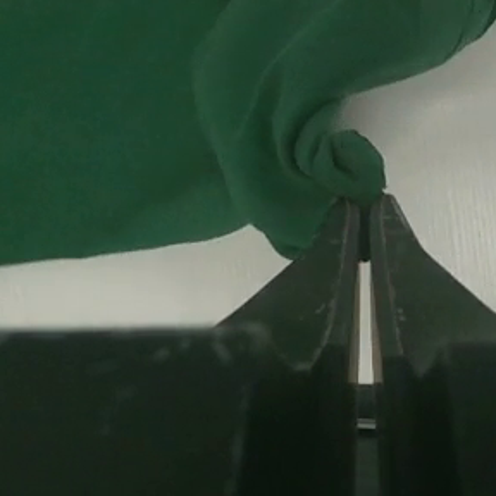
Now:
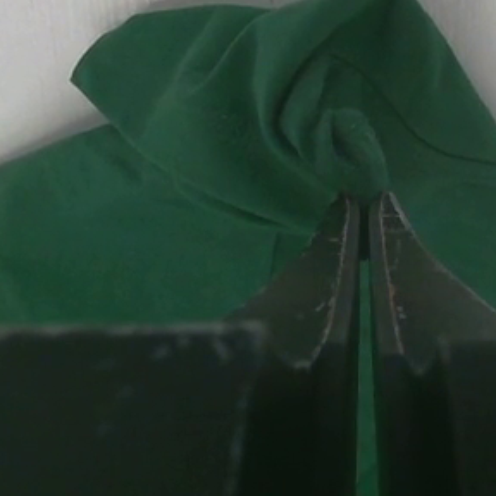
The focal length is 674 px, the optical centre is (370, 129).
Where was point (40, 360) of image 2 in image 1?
on the gripper
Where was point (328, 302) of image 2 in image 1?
on the gripper
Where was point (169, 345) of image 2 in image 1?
on the gripper
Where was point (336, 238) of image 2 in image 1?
on the gripper
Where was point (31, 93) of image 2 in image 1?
out of view
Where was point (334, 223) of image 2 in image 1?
on the gripper
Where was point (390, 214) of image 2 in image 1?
on the gripper
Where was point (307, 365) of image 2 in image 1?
on the gripper
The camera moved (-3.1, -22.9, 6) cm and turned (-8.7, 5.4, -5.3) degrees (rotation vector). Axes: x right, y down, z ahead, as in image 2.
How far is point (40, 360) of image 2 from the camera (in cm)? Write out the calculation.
Same point in image 1: it moves with the camera, so can't triangulate
Depth: about 3.3 cm
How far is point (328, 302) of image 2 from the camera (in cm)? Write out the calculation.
Same point in image 1: it moves with the camera, so can't triangulate
Depth: about 8.7 cm
